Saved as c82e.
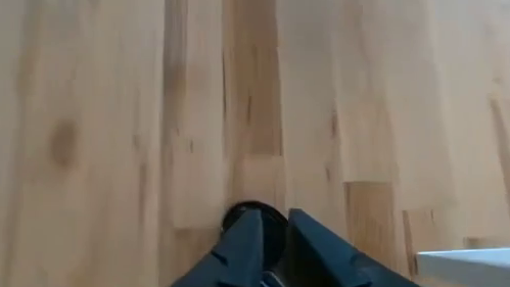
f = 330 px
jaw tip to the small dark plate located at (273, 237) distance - 124 mm.
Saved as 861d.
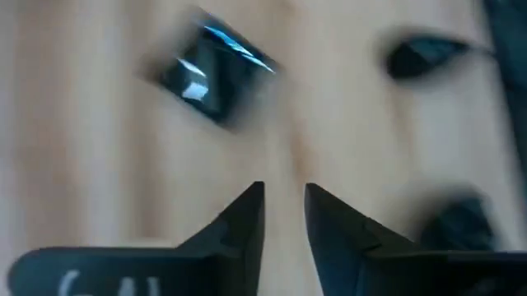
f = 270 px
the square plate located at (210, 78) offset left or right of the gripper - Left by 48 mm.
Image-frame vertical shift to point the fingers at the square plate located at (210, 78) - Up.
